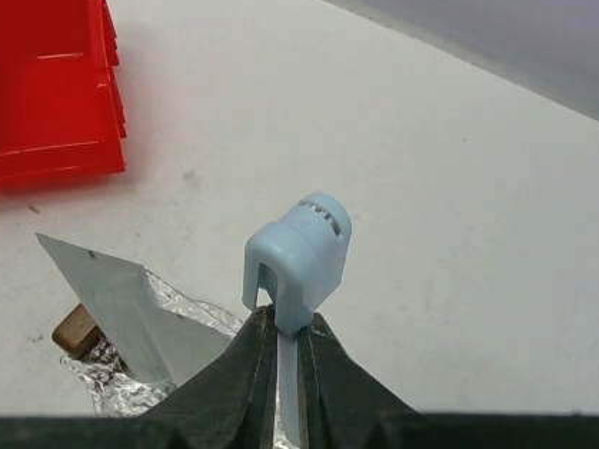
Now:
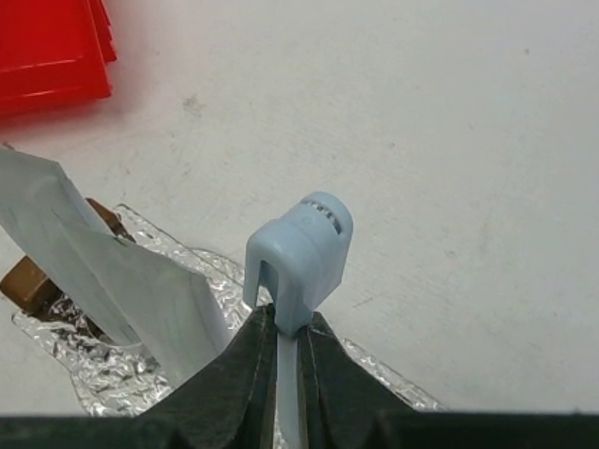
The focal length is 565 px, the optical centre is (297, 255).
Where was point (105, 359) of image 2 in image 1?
[136, 393]
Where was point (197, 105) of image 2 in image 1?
[196, 178]
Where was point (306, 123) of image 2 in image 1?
[286, 196]
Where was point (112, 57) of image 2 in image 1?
[123, 135]
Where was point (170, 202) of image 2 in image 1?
[174, 261]
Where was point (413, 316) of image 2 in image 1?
[372, 358]
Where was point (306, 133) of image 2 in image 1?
[286, 205]
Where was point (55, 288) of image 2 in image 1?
[99, 334]
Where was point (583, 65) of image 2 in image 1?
[509, 153]
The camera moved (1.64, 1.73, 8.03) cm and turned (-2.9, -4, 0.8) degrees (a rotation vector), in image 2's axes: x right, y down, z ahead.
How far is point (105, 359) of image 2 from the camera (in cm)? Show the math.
In image 1: (136, 393)
Lens distortion: small
Without the rotation = (136, 393) rotated by (2.9, 4, -0.8) degrees = (181, 363)
Shift in x = 181 − 105 = 76 px
Pixels from centre = 181 − 297 = -116 px
Depth = (focal length × move right − pixels from centre × move ahead) / shift = (565 × 1.64 − (-116) × 8.03) / 76 = (926.6 − (-931.48)) / 76 = 1858.08 / 76 = 24.4 cm
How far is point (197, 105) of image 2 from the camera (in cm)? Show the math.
In image 1: (196, 178)
Lens distortion: small
Without the rotation = (196, 178) rotated by (2.9, 4, -0.8) degrees = (234, 151)
Shift in y = 151 − 105 = 46 px
Pixels from centre = 151 − 255 = -104 px
Depth = (focal length × move down − pixels from centre × move ahead) / shift = (565 × 1.73 − (-104) × 8.03) / 46 = (977.45 − (-835.12)) / 46 = 1812.57 / 46 = 39.4 cm
